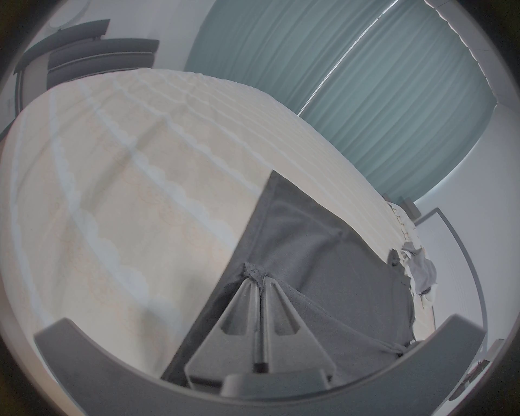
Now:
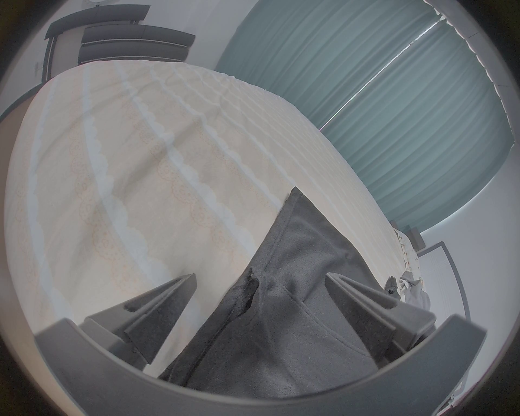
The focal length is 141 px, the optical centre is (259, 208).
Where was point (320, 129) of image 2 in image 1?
[299, 113]
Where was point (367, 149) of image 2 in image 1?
[349, 126]
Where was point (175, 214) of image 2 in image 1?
[143, 218]
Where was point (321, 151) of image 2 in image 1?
[301, 134]
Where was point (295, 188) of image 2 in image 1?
[273, 171]
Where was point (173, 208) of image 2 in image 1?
[141, 212]
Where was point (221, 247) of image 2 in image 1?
[197, 244]
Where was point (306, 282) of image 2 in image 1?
[298, 269]
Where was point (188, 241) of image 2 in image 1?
[160, 243]
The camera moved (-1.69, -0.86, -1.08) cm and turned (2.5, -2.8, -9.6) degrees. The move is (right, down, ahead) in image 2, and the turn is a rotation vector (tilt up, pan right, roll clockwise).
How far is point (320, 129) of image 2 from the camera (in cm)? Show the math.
In image 1: (299, 113)
Lens distortion: too large to triangulate
Depth ≈ 122.1 cm
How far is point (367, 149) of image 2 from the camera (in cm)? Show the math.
In image 1: (349, 126)
Lens distortion: too large to triangulate
Depth ≈ 107.5 cm
